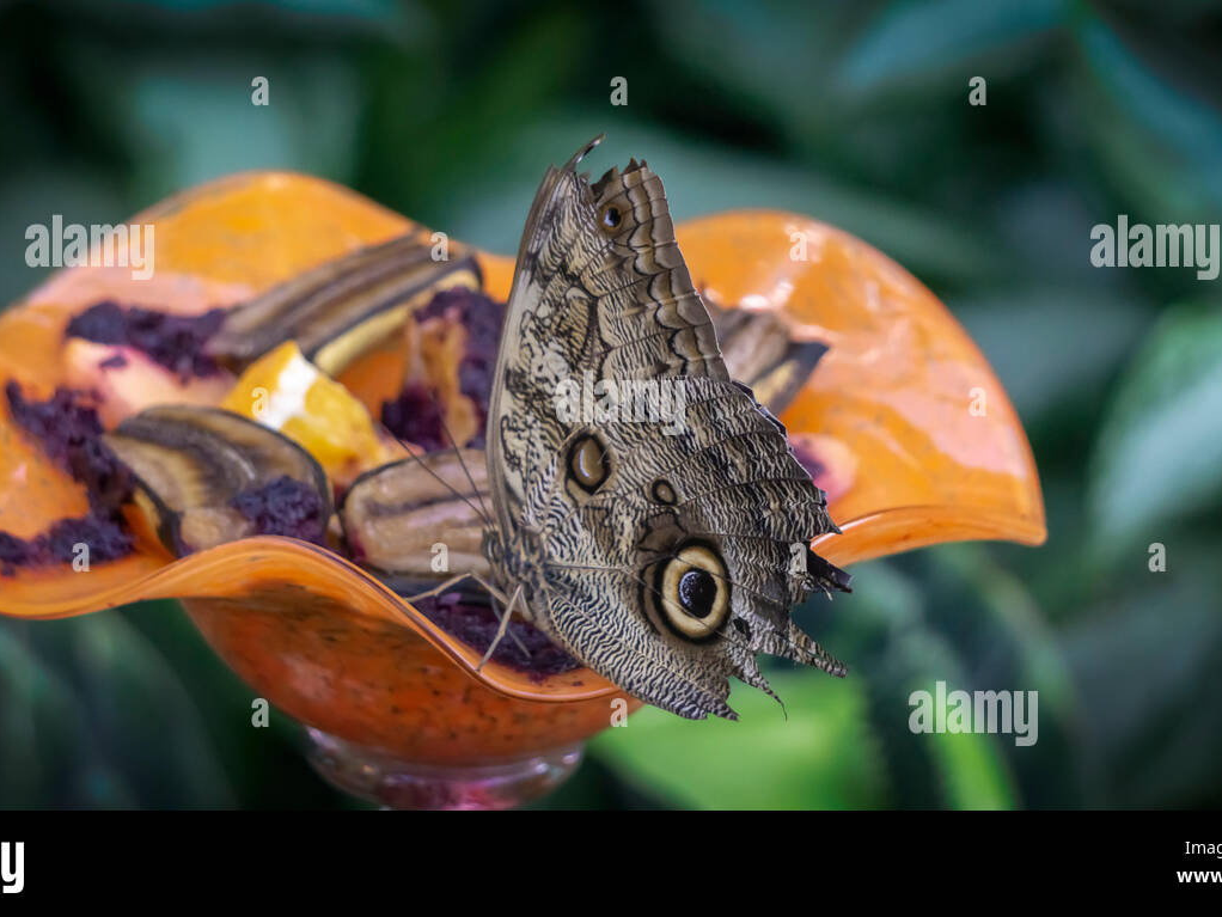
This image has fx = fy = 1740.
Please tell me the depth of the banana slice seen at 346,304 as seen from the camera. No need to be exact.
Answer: 35 cm.
